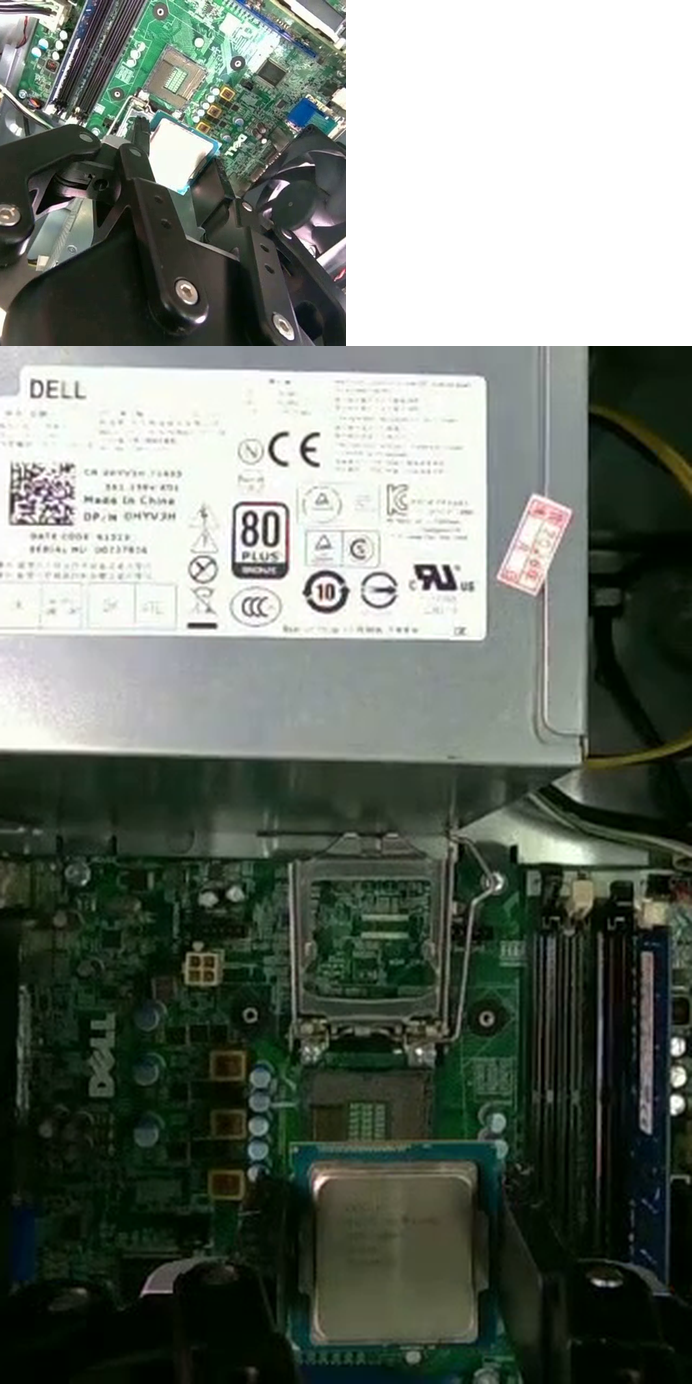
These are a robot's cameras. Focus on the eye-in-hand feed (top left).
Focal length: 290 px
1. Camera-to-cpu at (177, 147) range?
0.148 metres
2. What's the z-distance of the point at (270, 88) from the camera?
0.253 metres
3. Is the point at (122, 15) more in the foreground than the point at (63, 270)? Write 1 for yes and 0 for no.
0
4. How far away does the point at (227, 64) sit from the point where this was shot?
0.241 metres
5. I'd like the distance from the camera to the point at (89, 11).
0.199 metres
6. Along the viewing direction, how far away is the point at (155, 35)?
0.227 metres
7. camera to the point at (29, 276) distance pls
0.063 metres
